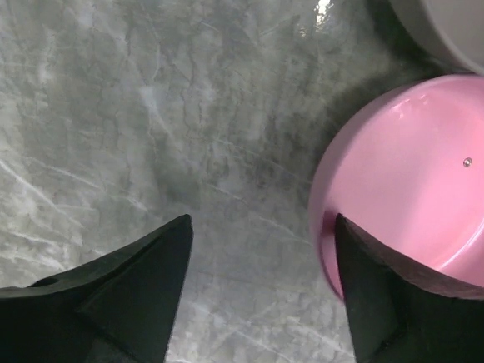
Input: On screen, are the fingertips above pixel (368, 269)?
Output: Yes.
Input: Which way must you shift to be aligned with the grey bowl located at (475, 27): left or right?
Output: Right.
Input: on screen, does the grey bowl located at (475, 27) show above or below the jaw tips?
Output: Above.
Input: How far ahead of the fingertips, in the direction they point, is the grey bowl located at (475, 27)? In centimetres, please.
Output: Approx. 5 cm.
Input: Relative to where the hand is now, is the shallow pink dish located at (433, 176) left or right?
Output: Right.
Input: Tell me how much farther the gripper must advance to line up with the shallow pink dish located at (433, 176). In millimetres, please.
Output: Approx. 20 mm.
